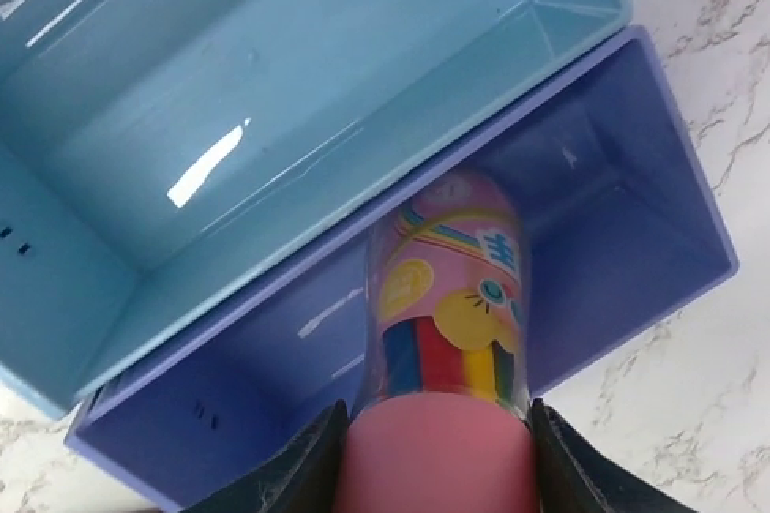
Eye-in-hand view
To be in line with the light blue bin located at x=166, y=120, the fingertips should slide 0.09m left.
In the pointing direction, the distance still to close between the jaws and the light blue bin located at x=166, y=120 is 0.10m.
